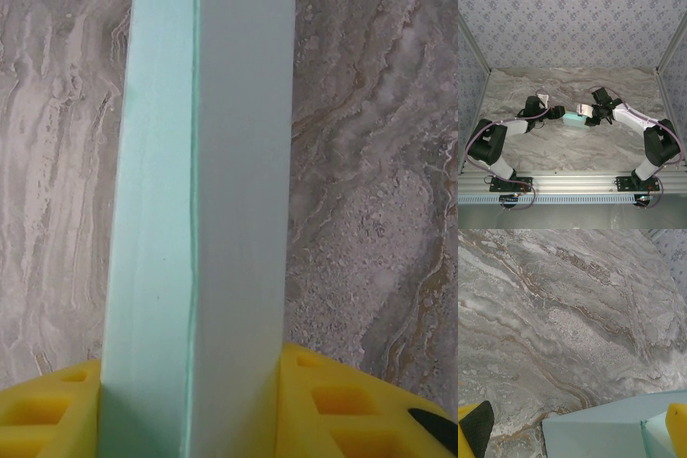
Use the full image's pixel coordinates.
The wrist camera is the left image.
The distance separating the paper box located at (197, 191) from the fingertips is 47 mm.
